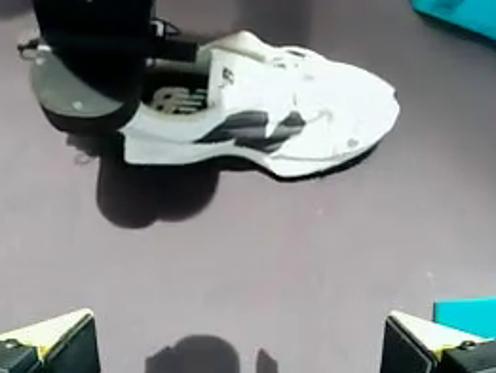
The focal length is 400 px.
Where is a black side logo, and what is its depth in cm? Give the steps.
Location: (242, 128)
Opposite edges: (209, 132), (299, 132)
Apparent size = 299 - 209 = 90 px
Real size: about 8.2 cm
Depth = focal length * real size / apparent size = 400 * 8.2 / 90 = 36.4 cm
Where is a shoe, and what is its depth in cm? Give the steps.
Location: (297, 113)
Opposite edges: (256, 164), (267, 44)
Apparent size = sqrt((267 - 256)^2 + (164 - 44)^2) = 121 px
Real size: about 11.5 cm
Depth = focal length * real size / apparent size = 400 * 11.5 / 121 = 38.0 cm
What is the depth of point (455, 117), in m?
0.48
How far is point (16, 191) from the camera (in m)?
0.36
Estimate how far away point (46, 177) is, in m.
0.37
